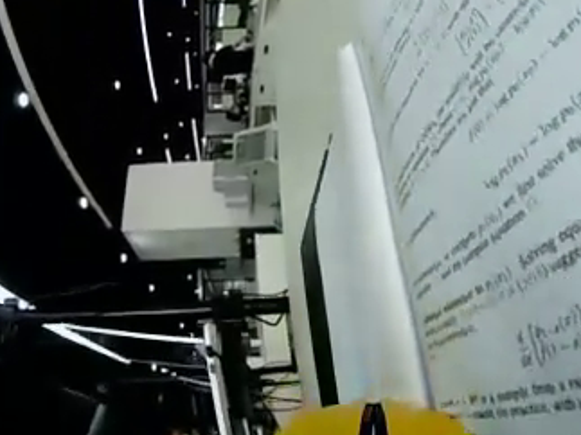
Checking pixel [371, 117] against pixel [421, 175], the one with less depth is pixel [421, 175].
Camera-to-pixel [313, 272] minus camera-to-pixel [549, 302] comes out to 300 millimetres.
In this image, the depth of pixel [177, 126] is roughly 5405 millimetres.
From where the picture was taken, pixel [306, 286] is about 408 millimetres away.
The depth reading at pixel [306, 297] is 411 millimetres.
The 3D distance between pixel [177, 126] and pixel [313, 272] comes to 5527 millimetres.
